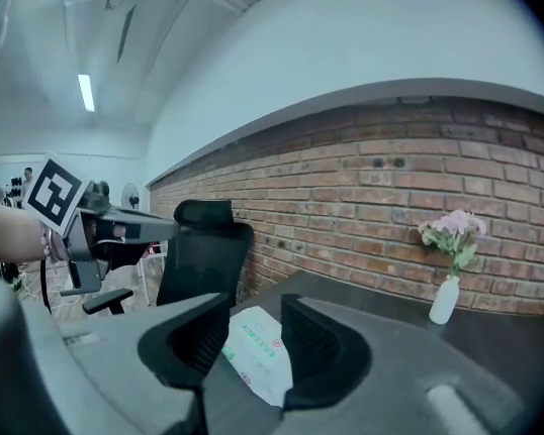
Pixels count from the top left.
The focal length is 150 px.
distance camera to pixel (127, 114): 2314 millimetres
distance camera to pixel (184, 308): 70 millimetres
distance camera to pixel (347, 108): 516 millimetres
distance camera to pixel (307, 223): 649 millimetres
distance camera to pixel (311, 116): 614 millimetres
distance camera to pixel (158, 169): 1961 millimetres
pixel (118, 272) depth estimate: 1469 millimetres
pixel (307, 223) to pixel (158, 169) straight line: 2474 millimetres
